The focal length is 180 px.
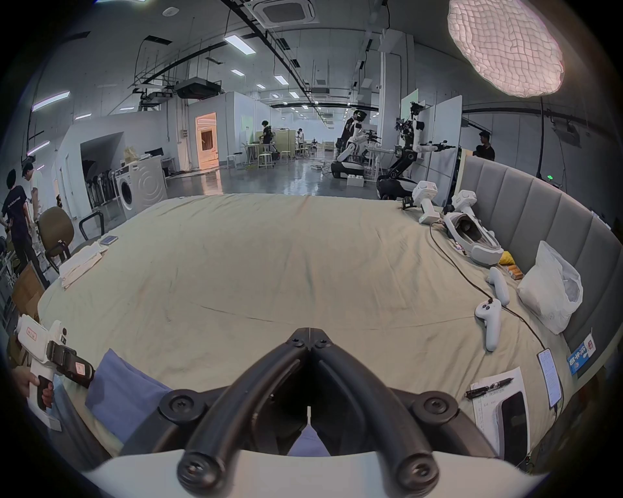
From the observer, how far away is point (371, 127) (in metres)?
5.277

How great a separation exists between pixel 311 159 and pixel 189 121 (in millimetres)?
5246

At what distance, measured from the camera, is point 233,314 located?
308 millimetres

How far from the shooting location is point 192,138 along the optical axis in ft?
17.468

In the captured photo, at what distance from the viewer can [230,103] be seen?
15.678 ft

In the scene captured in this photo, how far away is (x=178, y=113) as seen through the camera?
437.7cm

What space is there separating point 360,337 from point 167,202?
4.302 ft

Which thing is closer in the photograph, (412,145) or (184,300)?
(184,300)

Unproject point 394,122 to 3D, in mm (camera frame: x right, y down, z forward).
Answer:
(2420, -3718, 4199)

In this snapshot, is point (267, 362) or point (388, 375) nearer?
point (267, 362)

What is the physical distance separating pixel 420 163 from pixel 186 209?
12.757 feet

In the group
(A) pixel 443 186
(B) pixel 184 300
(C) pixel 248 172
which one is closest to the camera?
(B) pixel 184 300

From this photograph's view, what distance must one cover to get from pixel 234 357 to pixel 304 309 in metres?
0.150

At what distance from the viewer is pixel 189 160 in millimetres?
5714

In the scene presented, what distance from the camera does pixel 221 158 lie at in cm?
589.5

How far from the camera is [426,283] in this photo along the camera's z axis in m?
0.387

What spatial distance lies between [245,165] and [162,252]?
585.7cm

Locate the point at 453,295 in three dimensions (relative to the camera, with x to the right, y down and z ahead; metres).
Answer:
(0.338, 0.110, 0.348)

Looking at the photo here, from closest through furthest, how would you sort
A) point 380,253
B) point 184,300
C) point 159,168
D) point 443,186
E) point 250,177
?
point 184,300
point 380,253
point 159,168
point 443,186
point 250,177

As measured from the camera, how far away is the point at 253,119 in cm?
570.9

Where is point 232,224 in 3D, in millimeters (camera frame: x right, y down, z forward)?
(-289, -89, 630)

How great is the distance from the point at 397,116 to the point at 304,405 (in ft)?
20.284

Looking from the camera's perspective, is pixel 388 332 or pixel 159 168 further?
pixel 159 168
